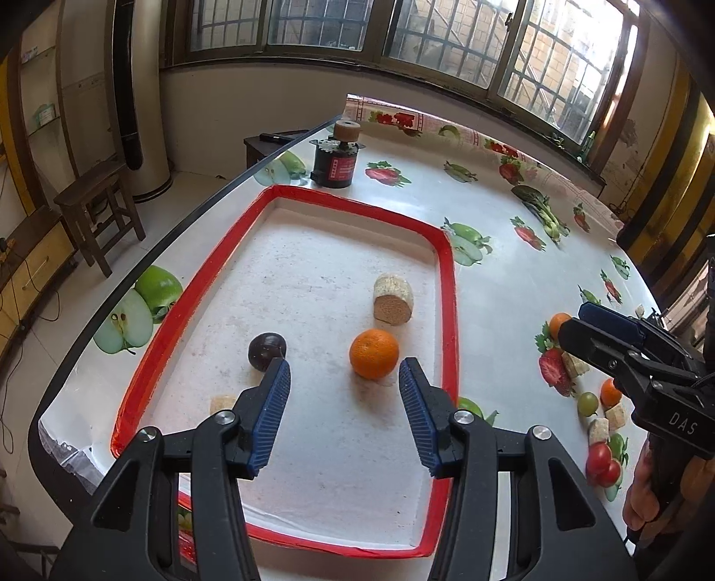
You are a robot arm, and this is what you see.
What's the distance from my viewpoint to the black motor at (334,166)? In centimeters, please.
33.4 cm.
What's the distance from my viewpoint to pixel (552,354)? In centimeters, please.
23.9 cm.
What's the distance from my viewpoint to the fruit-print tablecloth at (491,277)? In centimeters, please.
29.7 cm.
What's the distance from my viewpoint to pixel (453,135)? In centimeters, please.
46.5 cm.
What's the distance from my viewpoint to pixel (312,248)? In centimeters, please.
27.0 cm.
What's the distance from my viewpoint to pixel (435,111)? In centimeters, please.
105.3 cm.
